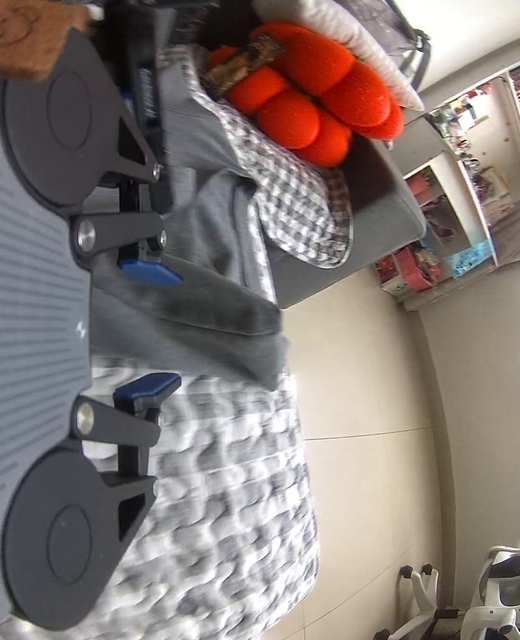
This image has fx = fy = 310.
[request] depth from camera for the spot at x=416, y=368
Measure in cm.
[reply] The camera is 167.8 cm from the spot at x=416, y=368.
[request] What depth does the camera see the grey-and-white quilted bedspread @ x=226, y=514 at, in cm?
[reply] It's 17.0 cm away.
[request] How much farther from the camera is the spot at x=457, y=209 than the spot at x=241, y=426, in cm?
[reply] It's 90.5 cm deeper.
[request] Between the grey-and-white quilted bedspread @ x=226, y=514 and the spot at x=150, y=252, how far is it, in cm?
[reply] About 16.3 cm.
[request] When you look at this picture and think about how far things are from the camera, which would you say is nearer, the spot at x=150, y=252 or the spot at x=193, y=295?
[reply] The spot at x=150, y=252 is closest.
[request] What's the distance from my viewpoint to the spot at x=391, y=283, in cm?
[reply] Roughly 169.4 cm from the viewpoint.
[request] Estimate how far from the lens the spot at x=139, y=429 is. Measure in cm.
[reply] Its depth is about 8.1 cm.
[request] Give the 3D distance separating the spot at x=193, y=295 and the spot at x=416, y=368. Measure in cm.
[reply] It's about 180.9 cm.
